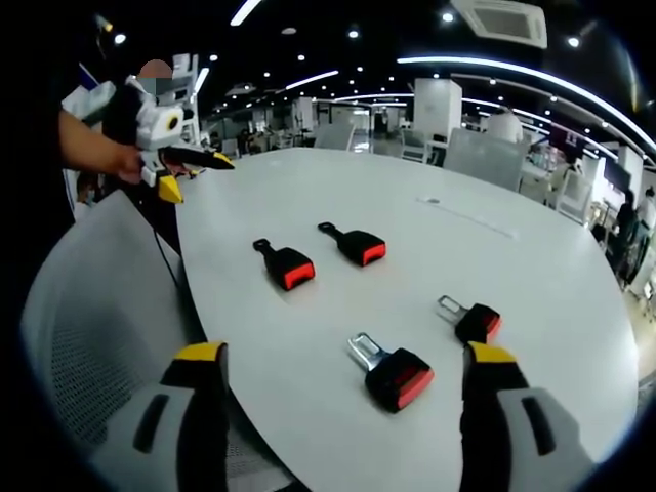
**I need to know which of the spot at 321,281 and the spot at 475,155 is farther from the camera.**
The spot at 475,155.

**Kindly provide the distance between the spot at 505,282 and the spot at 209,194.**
90.4 cm.

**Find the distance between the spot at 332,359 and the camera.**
20.0 cm.

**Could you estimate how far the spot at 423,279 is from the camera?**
29.8 cm.

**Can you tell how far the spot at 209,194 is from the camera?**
69.5 cm.

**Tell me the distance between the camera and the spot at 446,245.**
37.5 cm.

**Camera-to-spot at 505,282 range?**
27.9 cm.

